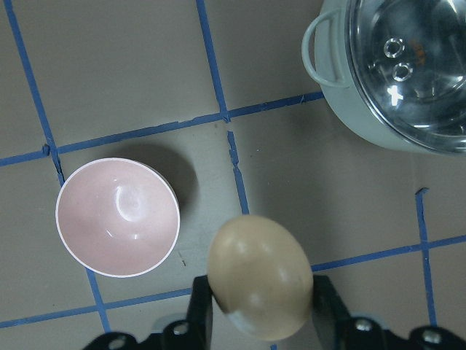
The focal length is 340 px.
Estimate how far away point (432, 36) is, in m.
0.383
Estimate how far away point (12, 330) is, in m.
0.509
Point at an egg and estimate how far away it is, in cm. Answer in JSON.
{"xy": [259, 273], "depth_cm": 14.5}
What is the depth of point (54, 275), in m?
0.492
